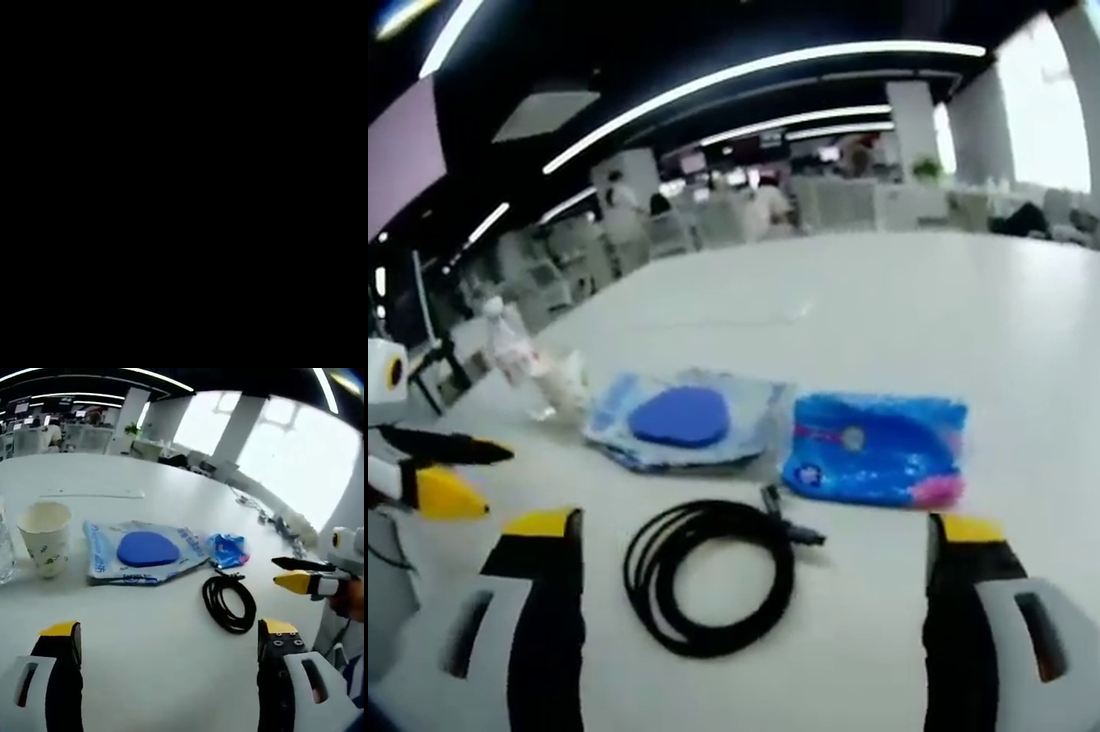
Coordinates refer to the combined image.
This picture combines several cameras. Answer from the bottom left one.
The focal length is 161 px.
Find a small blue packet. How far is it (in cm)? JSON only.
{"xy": [228, 549], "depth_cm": 35.6}
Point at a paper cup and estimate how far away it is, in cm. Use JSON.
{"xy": [47, 538], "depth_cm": 13.3}
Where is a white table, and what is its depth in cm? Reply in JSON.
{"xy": [156, 663], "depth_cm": 14.8}
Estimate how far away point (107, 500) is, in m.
0.37
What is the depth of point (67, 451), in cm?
158.6
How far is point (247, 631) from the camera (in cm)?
21.7
